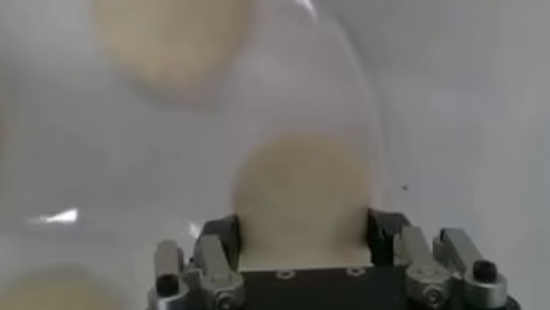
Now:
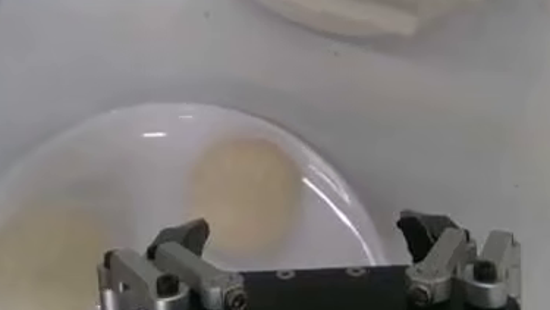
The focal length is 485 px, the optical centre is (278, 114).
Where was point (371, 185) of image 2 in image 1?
[340, 0]
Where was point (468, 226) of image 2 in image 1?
[451, 46]
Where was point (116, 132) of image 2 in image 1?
out of view
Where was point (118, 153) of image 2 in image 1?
out of view
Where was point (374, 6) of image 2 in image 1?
out of view
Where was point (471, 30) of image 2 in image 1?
out of view
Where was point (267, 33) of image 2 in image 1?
out of view
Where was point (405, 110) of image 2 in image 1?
out of view
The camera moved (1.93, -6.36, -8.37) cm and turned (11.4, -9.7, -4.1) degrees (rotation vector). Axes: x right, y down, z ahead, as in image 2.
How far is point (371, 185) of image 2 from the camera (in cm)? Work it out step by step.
Match in image 1: (340, 0)
Lens distortion: small
With the camera's turn undone = (340, 0) rotated by (-11.4, 9.7, 4.1) degrees = (428, 104)
Parallax in y = 104 - 185 = -81 px
Pixels from centre = 104 - 114 = -10 px
Depth = (focal length * move down - pixels from centre * move ahead) / parallax = (485 * (-6.36) - (-10) * (-8.37)) / (-81) = (-3084.6 - 83.7) / (-81) = -3168.3 / (-81) = 39.1 cm
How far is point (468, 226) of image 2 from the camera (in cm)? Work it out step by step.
Match in image 1: (451, 46)
Lens distortion: small
With the camera's turn undone = (451, 46) rotated by (-11.4, 9.7, 4.1) degrees = (551, 158)
Parallax in x = 551 - 468 = 83 px
Pixels from centre = 551 - 278 = 273 px
Depth = (focal length * move right - pixels from centre * move ahead) / parallax = (485 * 1.93 - 273 * (-8.37)) / 83 = (936.05 - (-2285.01)) / 83 = 3221.06 / 83 = 38.8 cm
